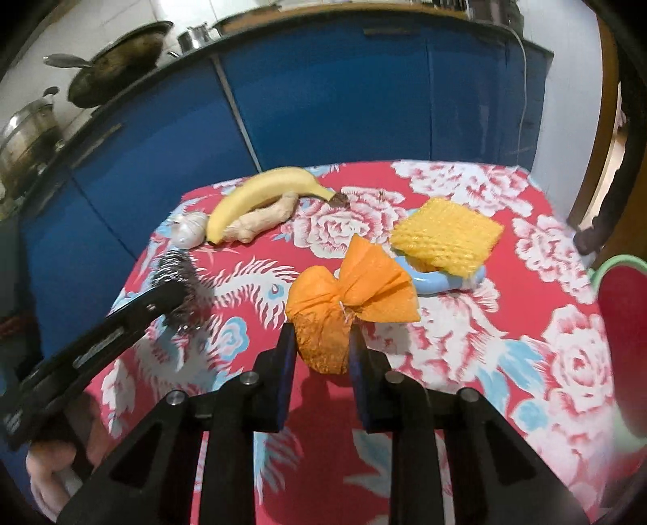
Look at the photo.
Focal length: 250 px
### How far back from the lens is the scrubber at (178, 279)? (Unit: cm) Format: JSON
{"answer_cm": 17.6}

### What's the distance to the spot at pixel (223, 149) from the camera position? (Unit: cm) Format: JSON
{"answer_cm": 42.8}

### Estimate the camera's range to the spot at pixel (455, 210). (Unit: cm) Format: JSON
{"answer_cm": 18.8}

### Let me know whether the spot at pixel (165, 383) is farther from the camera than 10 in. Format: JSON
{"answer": false}

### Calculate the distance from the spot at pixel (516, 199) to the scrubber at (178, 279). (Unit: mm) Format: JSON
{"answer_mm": 350}

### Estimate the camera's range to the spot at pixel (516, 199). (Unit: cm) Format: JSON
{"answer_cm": 21.1}

